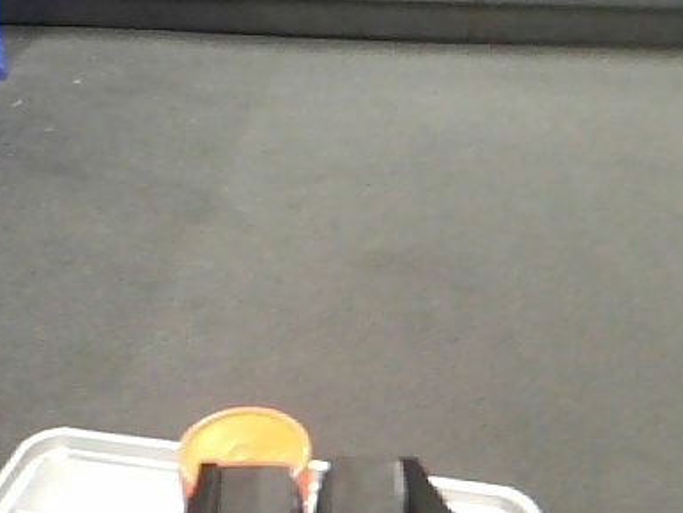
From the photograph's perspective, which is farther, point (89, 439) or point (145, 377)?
point (145, 377)

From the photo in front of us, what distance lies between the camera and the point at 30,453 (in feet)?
1.320

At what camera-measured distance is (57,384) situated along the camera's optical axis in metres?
0.456

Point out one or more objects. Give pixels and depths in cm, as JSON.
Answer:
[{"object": "orange capacitor", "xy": [245, 437], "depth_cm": 30.8}]

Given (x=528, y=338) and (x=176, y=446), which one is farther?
(x=528, y=338)

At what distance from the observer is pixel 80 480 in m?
0.395

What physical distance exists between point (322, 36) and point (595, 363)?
589 mm

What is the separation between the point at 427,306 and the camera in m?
0.523

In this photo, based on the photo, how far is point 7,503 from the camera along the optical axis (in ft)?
1.256

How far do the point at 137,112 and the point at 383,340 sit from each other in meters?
0.400

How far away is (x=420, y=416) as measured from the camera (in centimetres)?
43.9

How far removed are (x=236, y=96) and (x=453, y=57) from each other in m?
0.232

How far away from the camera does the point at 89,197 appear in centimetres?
64.1

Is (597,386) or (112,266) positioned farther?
(112,266)

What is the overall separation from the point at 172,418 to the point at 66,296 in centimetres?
13.7

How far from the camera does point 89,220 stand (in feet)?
2.007

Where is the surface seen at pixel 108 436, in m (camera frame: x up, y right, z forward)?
(-0.086, -0.111, 0.411)

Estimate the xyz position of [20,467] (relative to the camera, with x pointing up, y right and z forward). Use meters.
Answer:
(-0.097, -0.148, 0.396)
